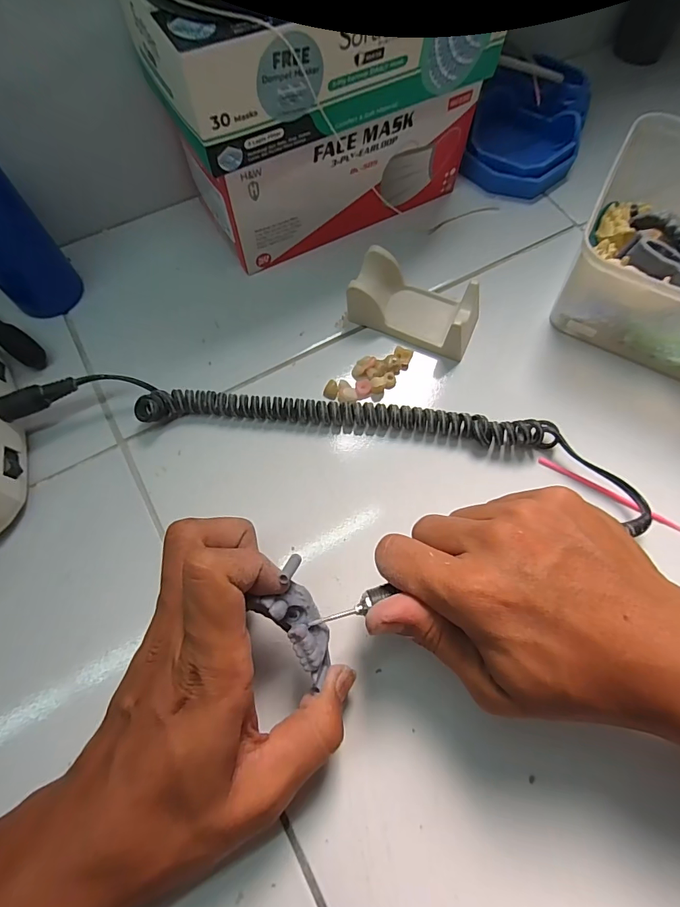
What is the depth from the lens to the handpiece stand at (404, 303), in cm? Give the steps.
Edges: (349, 283), (474, 329)
True span across the line of sight: about 9.7 cm
Apparent span = sqrt((474 - 349)^2 + (329 - 283)^2) = 133 px
Focal length: about 420 px
Distance = focal length * true span / apparent span = 420 * 9.7 / 133 = 30.6 cm
